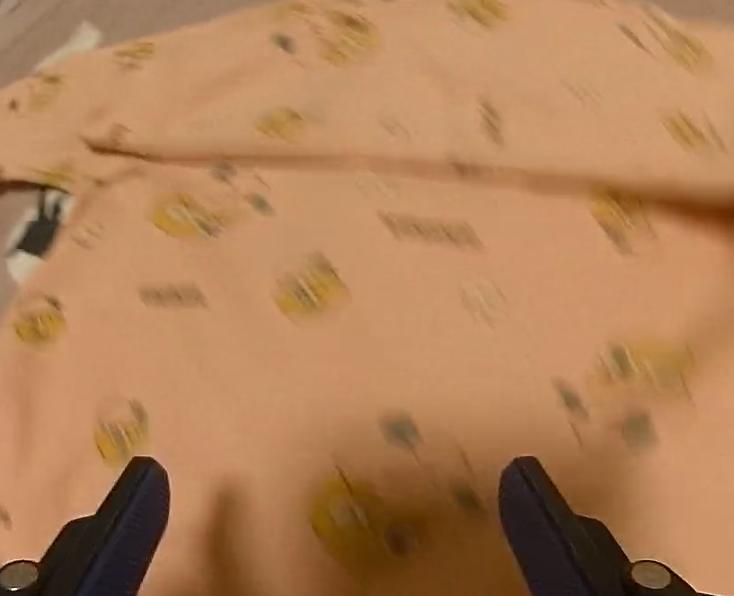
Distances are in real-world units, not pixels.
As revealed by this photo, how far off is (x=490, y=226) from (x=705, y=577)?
0.14 m

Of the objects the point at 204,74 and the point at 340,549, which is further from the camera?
the point at 204,74

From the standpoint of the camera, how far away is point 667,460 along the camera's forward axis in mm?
136

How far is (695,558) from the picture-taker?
125 mm

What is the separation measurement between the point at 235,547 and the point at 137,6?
375 mm

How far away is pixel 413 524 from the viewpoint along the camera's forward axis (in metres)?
0.14

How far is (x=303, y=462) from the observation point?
0.16 m

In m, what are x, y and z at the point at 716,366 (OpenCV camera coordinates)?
(0.109, 0.020, 0.147)

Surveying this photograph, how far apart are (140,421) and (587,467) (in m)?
0.14

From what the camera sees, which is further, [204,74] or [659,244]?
[204,74]

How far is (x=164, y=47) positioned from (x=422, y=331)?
25.1cm

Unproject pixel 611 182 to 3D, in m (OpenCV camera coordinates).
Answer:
(0.093, -0.044, 0.195)

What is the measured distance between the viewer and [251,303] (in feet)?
0.62

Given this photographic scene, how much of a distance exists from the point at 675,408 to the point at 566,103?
5.32 inches

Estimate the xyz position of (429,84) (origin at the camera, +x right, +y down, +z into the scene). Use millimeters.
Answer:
(29, -95, 233)

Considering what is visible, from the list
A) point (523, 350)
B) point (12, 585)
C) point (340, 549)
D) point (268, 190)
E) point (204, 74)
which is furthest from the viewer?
point (204, 74)

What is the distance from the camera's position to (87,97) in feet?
0.95

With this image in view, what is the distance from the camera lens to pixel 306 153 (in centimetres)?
22.3

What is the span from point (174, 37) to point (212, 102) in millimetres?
91

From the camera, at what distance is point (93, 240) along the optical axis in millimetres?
216

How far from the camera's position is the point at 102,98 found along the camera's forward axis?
283mm

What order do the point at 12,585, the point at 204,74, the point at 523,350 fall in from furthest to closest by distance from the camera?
1. the point at 204,74
2. the point at 523,350
3. the point at 12,585
